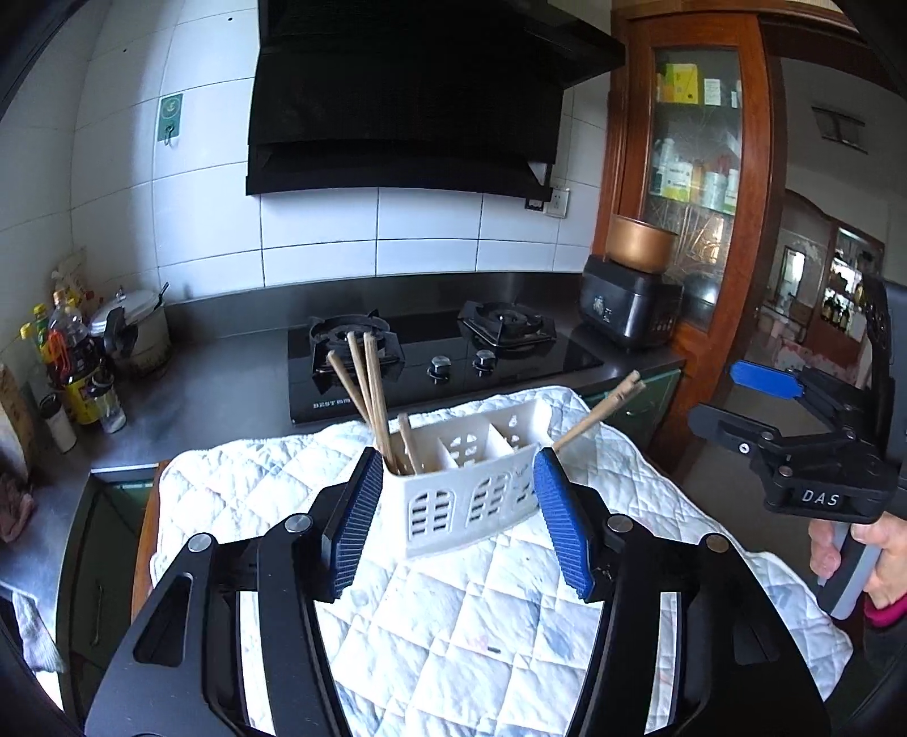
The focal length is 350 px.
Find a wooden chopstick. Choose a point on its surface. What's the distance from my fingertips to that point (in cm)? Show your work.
Where the fingertips would meet: pixel (456, 458), depth ≈ 13.1 cm
Wooden chopstick: pixel (335, 361), depth ≈ 28.0 cm
Forward = object depth − fingertip depth = 28.0 − 13.1 = 14.9 cm
Right of the fingertips ≈ -10.2 cm
Down from the fingertips ≈ -3.9 cm
Total distance = √(forward² + right² + down²) = √(14.9² + (-10.2)² + (-3.9)²) = 18.5 cm
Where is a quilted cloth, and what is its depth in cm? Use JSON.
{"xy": [470, 640], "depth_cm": 26.3}
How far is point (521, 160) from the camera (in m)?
0.937
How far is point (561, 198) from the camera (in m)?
1.117
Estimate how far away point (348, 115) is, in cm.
65.8
